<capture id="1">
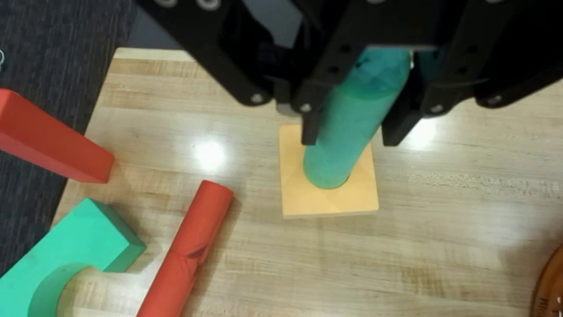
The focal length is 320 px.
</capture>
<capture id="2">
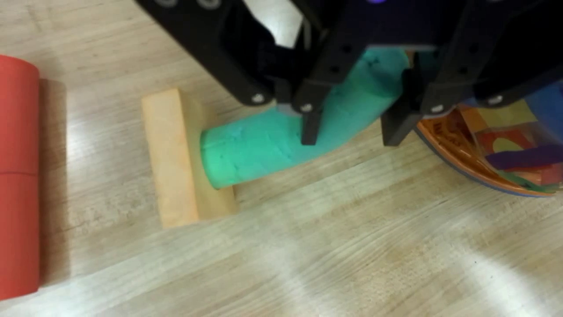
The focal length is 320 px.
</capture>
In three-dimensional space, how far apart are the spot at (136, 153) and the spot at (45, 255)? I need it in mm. 93 millimetres
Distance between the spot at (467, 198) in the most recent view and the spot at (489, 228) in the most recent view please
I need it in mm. 28 millimetres
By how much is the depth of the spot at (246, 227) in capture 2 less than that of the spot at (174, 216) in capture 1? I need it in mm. 43 millimetres
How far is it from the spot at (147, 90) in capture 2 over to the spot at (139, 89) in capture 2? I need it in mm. 6 millimetres
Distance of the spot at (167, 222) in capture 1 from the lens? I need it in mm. 284 millimetres
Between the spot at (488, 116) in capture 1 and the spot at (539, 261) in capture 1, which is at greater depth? the spot at (488, 116) in capture 1
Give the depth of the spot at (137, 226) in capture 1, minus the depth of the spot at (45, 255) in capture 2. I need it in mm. 58 millimetres
